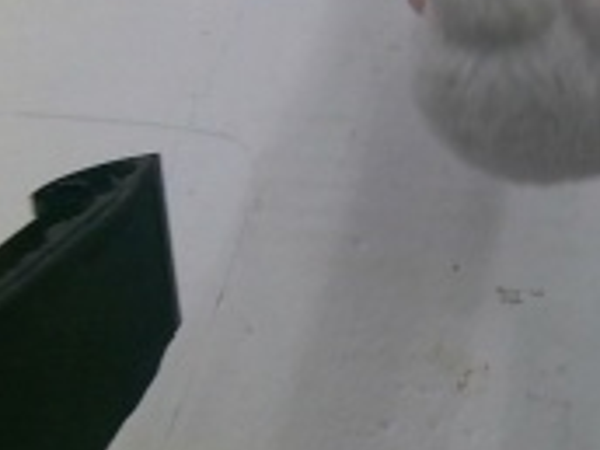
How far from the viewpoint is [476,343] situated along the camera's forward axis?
25.1 cm

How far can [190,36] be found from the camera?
0.35 m

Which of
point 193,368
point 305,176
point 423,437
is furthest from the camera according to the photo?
point 305,176

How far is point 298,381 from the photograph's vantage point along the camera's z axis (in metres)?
0.26

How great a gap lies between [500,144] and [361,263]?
0.16 metres

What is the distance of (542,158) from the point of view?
4.64 inches

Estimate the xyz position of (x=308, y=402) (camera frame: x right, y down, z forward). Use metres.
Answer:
(0.004, 0.056, 0.254)

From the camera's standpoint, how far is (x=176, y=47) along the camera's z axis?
35.2 centimetres

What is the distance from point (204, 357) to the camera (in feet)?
0.89

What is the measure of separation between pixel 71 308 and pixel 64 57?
308 mm

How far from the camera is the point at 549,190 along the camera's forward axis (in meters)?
0.27

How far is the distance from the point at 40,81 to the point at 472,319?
22.0 cm

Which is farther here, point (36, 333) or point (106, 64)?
point (106, 64)

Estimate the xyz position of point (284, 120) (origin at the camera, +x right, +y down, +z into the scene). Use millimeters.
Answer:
(-6, -44, 318)

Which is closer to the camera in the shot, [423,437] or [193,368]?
[423,437]

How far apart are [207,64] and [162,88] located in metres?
0.02

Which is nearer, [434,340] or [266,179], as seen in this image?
[434,340]

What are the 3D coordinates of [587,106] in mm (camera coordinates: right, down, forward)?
(43, -18, 108)

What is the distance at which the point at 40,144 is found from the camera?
335mm

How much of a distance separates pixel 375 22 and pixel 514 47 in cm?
24.1

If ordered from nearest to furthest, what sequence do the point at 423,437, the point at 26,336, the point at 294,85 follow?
the point at 26,336 < the point at 423,437 < the point at 294,85

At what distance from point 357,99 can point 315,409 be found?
5.09 inches

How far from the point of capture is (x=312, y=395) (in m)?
0.26
